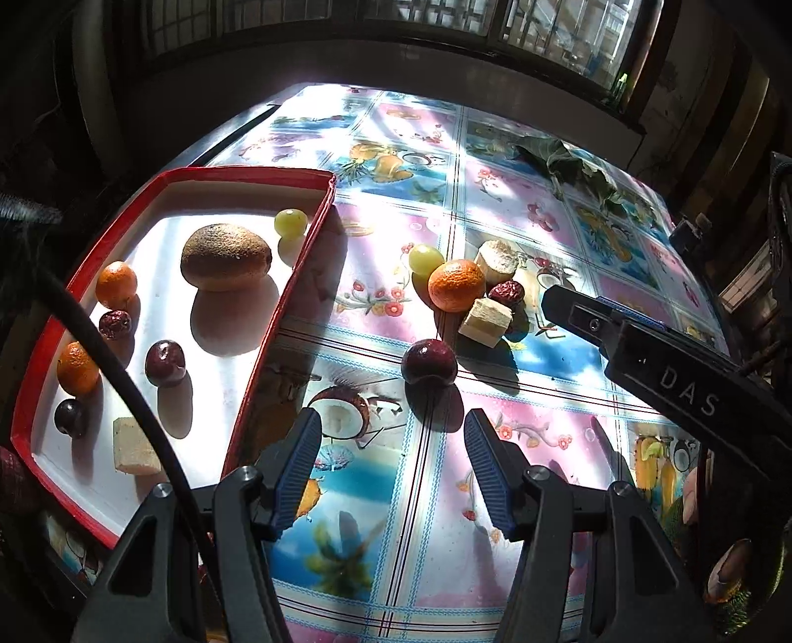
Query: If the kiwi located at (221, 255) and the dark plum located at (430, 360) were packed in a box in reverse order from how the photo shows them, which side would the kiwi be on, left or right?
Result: right
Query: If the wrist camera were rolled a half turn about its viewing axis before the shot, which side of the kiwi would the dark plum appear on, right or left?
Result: left
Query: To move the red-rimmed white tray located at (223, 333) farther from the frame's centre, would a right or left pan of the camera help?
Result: right
